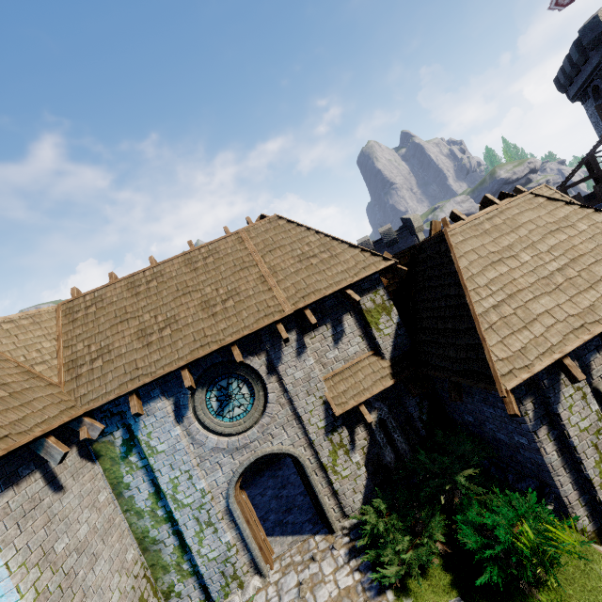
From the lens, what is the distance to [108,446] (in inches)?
297

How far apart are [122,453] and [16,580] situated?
301 centimetres

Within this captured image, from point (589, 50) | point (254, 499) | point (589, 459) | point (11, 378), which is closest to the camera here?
point (589, 459)

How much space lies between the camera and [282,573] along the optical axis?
7691 mm

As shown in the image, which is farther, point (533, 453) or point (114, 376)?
point (114, 376)

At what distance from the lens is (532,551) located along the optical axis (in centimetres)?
554

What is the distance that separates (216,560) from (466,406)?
750 cm

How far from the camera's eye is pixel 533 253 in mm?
7355

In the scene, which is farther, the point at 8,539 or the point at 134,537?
the point at 134,537

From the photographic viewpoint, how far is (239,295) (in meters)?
8.54

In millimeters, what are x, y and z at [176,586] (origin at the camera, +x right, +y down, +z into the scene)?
(-3122, 7150, 7539)

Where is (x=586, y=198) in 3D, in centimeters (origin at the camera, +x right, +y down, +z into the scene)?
(2774, -1001, 2925)

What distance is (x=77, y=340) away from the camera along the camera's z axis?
8.19 meters

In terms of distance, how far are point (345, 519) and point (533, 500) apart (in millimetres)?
4521

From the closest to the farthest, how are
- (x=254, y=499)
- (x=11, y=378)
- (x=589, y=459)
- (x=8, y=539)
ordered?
(x=8, y=539) → (x=589, y=459) → (x=11, y=378) → (x=254, y=499)

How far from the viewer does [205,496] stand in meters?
7.64

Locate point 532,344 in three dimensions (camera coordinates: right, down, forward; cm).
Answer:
(469, 89, 609)

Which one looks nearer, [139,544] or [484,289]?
[484,289]

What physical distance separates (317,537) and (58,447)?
6.80 metres

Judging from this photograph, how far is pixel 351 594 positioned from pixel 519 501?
411 cm

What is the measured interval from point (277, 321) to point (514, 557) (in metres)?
6.57

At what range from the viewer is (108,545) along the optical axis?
6637 mm

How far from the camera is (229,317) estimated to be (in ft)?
26.8
